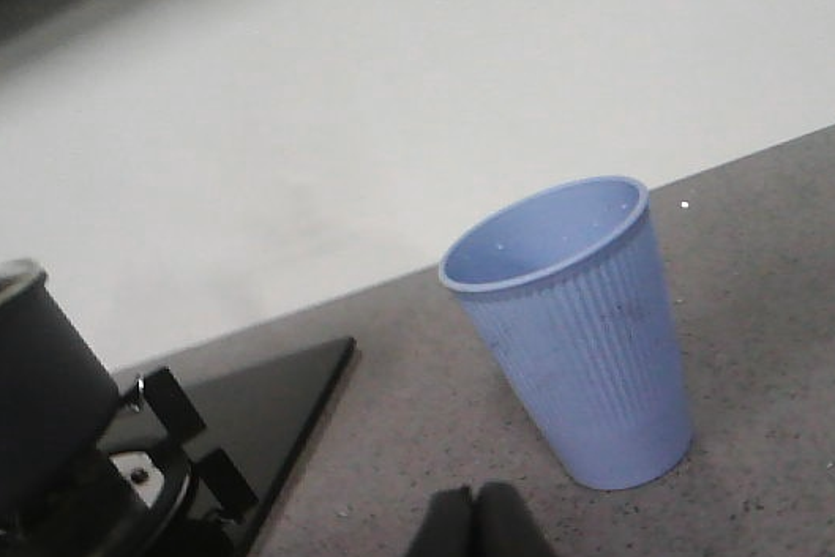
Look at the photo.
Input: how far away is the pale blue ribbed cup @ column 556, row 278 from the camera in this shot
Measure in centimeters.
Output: 24.8 cm
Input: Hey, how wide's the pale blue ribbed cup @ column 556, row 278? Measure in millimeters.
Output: 65 mm
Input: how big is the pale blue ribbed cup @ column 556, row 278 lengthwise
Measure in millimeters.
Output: 121 mm
